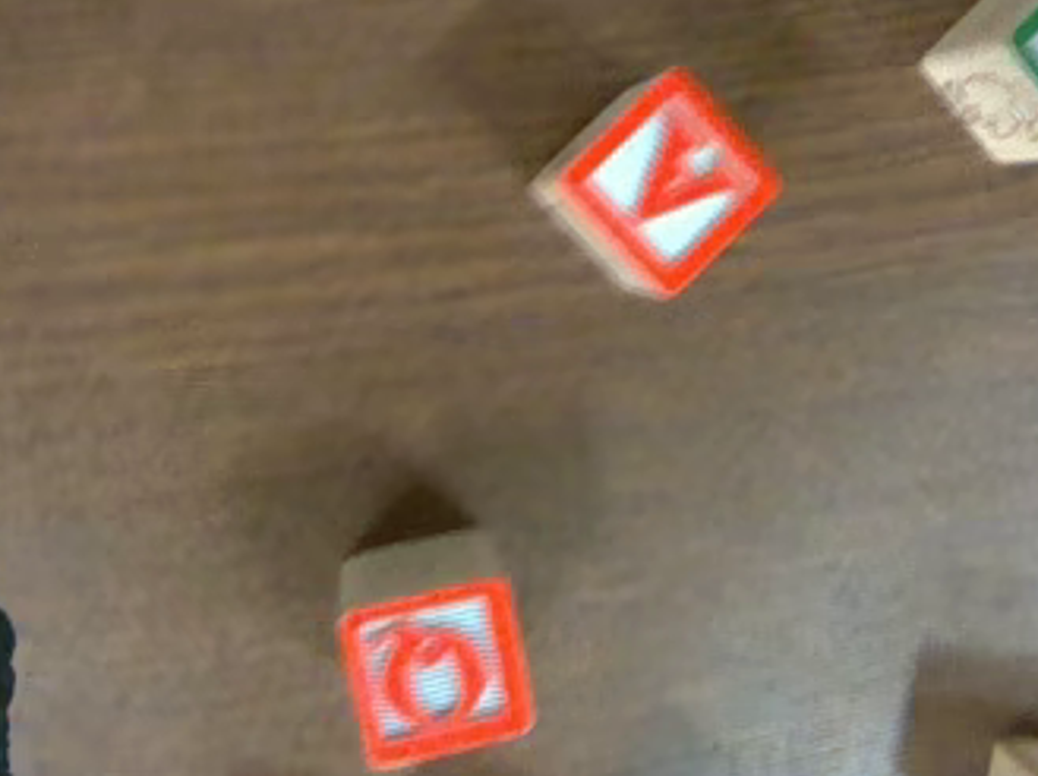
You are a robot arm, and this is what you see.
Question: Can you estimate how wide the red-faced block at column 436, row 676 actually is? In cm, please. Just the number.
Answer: 3.2

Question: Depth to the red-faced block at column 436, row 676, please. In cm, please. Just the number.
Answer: 18.2

